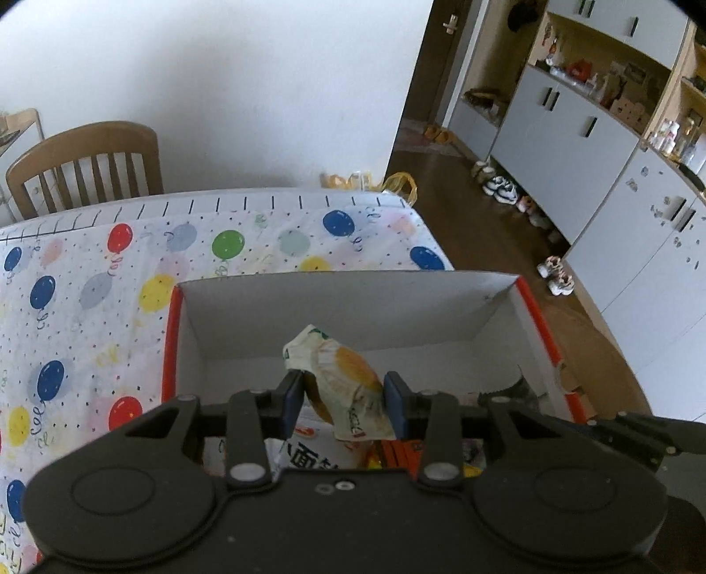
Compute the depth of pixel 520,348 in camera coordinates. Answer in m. Approx. 0.258 m
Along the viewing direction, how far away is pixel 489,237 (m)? Approx. 1.762 m
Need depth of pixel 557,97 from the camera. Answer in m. Approx. 1.397 m
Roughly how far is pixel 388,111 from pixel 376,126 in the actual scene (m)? Approx. 0.071 m
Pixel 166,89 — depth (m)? Approx. 0.734 m
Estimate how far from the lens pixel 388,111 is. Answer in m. Approx. 1.006 m
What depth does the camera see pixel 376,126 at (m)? Approx. 1.050 m
